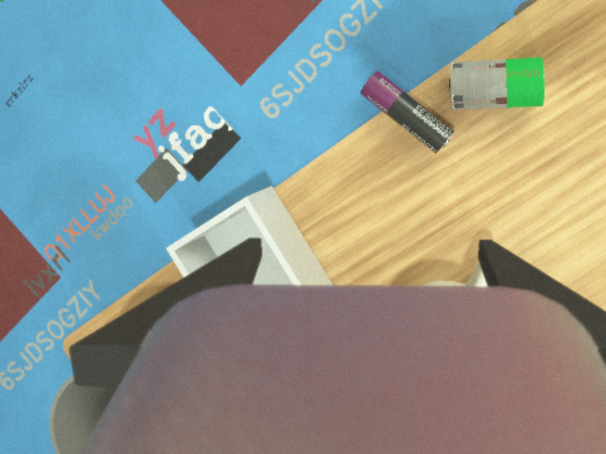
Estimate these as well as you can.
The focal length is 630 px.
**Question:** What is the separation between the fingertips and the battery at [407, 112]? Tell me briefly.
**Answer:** roughly 269mm

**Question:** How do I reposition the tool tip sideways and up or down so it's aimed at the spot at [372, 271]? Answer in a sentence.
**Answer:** The move is 0mm to the right and 153mm down.

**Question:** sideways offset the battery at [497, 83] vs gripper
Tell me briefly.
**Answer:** Something like 83mm to the right.

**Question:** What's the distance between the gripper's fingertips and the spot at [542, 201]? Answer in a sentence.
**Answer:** I estimate 297mm.

